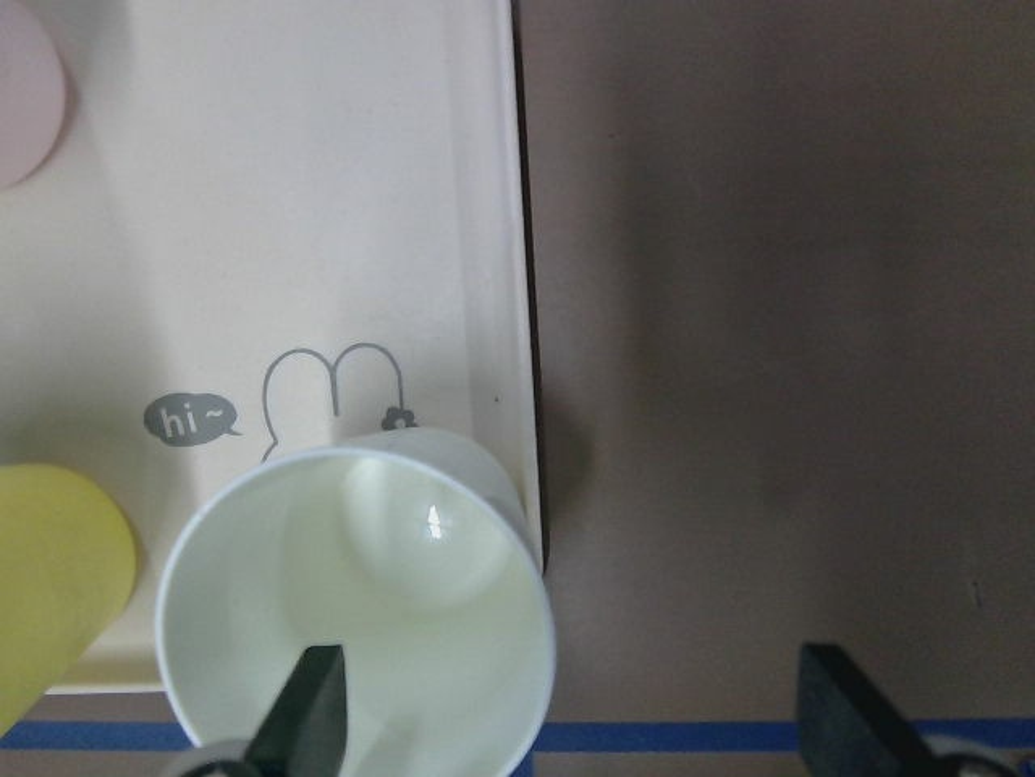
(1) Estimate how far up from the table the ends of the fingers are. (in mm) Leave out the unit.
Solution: 68
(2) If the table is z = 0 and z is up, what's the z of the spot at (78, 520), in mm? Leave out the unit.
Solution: 27
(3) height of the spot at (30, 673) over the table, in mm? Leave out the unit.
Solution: 62
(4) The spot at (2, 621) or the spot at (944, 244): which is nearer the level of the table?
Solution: spot at (944, 244)
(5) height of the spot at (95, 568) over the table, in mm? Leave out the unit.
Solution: 30
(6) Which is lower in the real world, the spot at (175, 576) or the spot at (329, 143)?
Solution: spot at (329, 143)
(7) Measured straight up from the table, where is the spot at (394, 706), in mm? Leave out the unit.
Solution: 49
